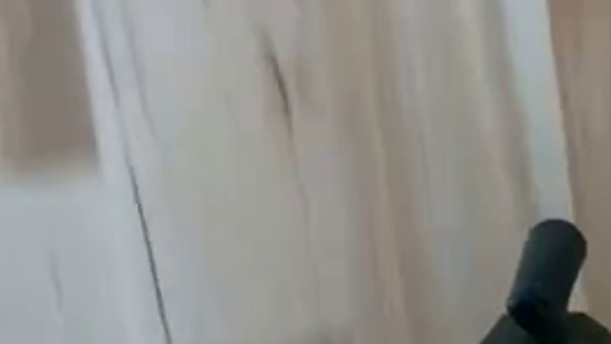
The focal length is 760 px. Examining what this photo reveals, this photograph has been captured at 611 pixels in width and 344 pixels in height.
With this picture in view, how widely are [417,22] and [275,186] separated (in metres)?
0.040

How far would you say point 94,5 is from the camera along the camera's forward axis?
0.519 ft

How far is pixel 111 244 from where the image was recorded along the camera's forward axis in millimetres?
157

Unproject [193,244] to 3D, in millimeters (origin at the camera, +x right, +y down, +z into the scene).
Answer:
(-20, 14, 152)

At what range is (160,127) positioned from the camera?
154 mm

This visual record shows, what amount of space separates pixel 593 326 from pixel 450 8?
6.9cm

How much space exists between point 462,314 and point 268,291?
37mm

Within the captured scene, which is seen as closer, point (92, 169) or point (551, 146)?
point (551, 146)

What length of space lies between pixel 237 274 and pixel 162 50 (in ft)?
0.147

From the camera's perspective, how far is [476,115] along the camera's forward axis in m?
0.137

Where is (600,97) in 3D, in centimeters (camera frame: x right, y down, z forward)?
(5.3, -1.4, 13.0)

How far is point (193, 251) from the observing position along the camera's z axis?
0.152m

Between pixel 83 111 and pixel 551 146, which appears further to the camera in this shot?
pixel 83 111

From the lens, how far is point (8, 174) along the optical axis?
0.535 feet

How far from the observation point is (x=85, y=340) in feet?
0.518

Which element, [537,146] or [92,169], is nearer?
[537,146]

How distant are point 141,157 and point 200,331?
3.5cm

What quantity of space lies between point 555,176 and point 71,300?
9.6cm

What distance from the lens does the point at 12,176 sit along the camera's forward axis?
16.3 cm

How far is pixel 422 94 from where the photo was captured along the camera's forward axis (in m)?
0.140

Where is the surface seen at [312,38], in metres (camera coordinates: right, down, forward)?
(0.002, -0.025, 0.146)
